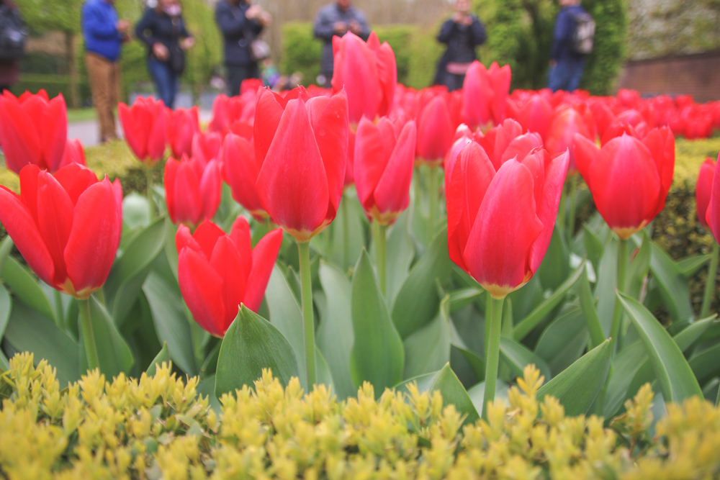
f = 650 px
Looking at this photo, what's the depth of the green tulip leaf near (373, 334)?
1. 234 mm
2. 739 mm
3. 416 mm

3. 416 mm

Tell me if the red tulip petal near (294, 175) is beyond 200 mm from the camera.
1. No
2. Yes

2. Yes

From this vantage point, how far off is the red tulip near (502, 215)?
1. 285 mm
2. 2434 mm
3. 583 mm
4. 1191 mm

1. 285 mm

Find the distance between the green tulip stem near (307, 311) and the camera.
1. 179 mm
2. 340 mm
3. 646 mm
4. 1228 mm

2. 340 mm

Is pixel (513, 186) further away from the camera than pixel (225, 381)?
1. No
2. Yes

1. No

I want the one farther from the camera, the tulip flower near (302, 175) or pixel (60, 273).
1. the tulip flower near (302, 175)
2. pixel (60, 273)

2. pixel (60, 273)

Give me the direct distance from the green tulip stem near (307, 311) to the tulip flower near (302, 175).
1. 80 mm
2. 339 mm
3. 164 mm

1. 80 mm

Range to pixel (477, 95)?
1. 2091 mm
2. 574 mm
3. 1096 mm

2. 574 mm

